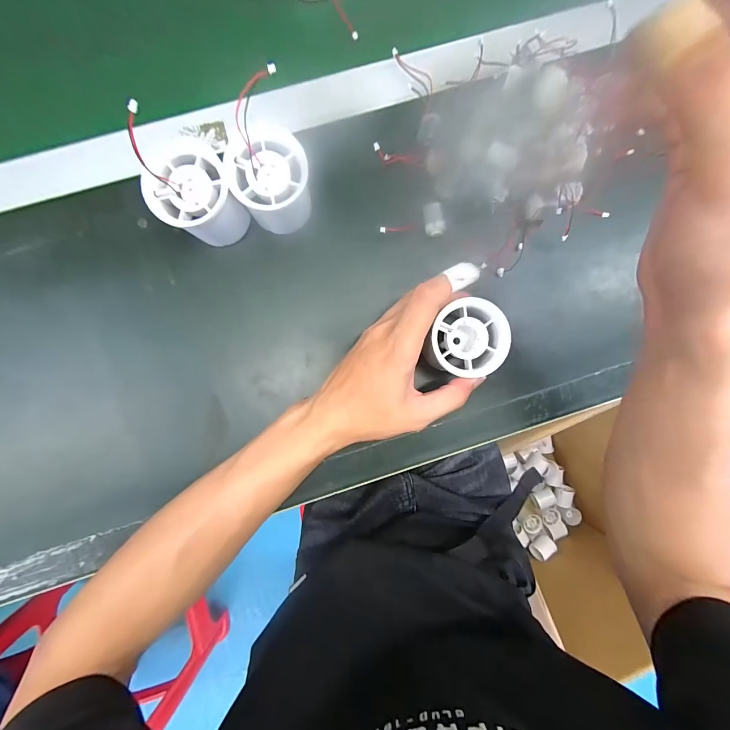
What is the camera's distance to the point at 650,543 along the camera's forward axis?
0.24 meters

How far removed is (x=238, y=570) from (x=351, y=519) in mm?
935

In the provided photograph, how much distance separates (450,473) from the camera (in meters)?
0.42

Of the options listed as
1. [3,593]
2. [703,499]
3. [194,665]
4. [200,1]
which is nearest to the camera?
[703,499]

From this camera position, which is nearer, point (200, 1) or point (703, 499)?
point (703, 499)

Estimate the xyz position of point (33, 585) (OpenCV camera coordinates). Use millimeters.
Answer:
(-266, 177, 261)

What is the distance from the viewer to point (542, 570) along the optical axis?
0.94 m

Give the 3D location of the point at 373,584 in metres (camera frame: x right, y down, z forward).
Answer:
(0.009, 0.227, 0.335)

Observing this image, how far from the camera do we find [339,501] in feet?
1.45

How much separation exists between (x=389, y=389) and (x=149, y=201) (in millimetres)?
207

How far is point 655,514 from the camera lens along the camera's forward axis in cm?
22.5

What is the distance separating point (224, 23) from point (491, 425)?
1.55m

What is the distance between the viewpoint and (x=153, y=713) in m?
0.69

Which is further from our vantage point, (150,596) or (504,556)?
(504,556)

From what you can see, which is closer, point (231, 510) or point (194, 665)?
point (231, 510)

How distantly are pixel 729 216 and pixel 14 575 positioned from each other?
490 mm

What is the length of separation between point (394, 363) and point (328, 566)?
0.875 feet

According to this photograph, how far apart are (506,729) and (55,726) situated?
0.26 m

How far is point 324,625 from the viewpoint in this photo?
297 mm

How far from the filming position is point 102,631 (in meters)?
0.21

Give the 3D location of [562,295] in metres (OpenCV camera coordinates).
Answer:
(0.177, -0.062, 0.290)

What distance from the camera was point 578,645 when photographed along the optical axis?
83.6cm

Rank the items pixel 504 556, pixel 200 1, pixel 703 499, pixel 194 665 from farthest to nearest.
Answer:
pixel 200 1 > pixel 194 665 > pixel 504 556 > pixel 703 499
